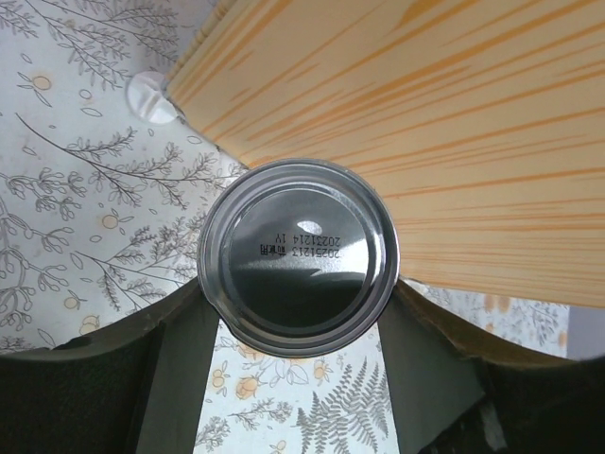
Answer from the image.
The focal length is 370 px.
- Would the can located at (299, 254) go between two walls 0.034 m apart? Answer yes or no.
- No
